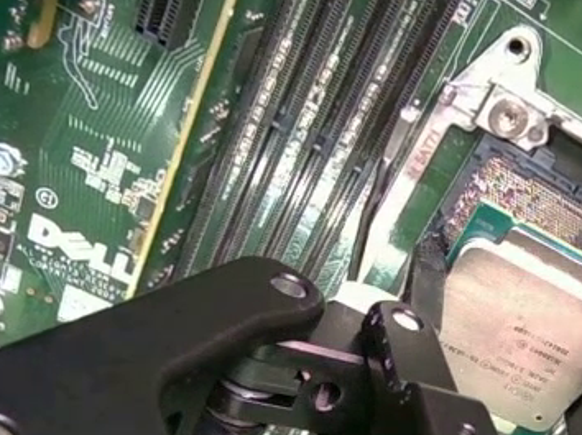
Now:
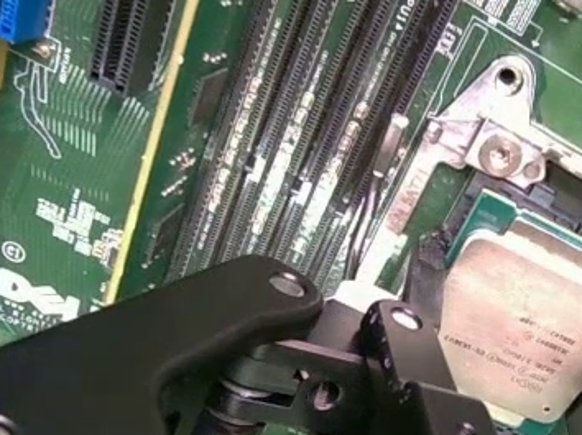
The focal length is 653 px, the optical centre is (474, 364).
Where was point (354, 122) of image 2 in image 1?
[374, 84]
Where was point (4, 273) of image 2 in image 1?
[36, 218]
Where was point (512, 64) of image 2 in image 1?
[521, 35]
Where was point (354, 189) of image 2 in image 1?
[372, 146]
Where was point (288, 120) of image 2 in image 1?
[314, 80]
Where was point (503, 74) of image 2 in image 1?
[513, 44]
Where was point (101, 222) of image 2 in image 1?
[132, 171]
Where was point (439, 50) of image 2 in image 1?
[456, 19]
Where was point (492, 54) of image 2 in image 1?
[503, 25]
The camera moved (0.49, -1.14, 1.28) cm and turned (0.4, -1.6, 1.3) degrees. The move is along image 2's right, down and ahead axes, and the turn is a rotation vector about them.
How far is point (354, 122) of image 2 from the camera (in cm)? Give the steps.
Same point in image 1: (374, 84)
Lens distortion: small
Corrected for the turn = (374, 84) rotated by (-0.4, 1.6, -1.3) degrees = (387, 93)
Parallax in x = 387 - 354 = 33 px
Pixels from centre = 387 - 474 = -87 px
Depth = (focal length * move right - pixels from centre * move ahead) / parallax = (653 * 0.49 - (-87) * 1.28) / 33 = (319.97 - (-111.36)) / 33 = 431.33 / 33 = 13.1 cm
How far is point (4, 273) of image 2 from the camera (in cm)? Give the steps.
Same point in image 1: (36, 218)
Lens distortion: too large to triangulate
Depth: about 15.3 cm
